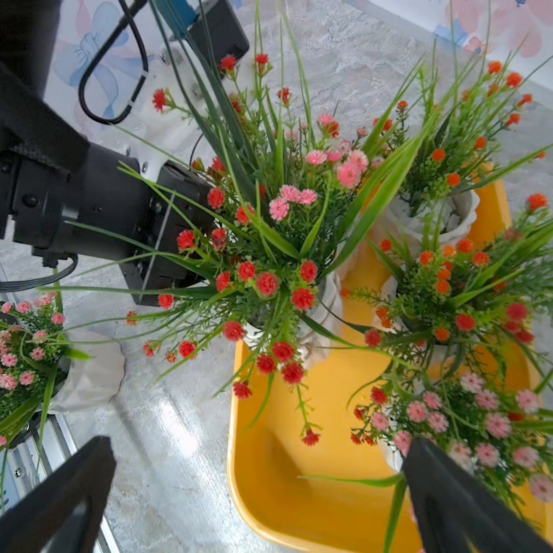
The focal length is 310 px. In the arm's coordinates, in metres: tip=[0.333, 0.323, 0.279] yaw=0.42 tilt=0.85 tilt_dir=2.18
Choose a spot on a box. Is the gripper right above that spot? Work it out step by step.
Box: at (283, 470)
Where the gripper would land: (314, 420)
Error right in the picture ~ -0.035 m
Error up in the picture ~ -0.047 m
Picture right, in the arm's axes = (cos(yaw), sin(yaw)) = (cos(0.42), sin(0.42)) = (0.913, 0.408)
Picture up, in the arm's axes = (-sin(yaw), cos(yaw)) = (-0.408, 0.913)
Move = error right * picture right + error up * picture up = -0.035 * (0.913, 0.408) + (-0.047) * (-0.408, 0.913) = (-0.013, -0.057) m
New position = tip + move = (0.333, 0.323) + (-0.013, -0.057) = (0.320, 0.266) m
Distance to move = sqrt((-0.013)**2 + (-0.057)**2) = 0.058 m
Lined up (within 0.02 m)? 0.058 >= 0.02, so no
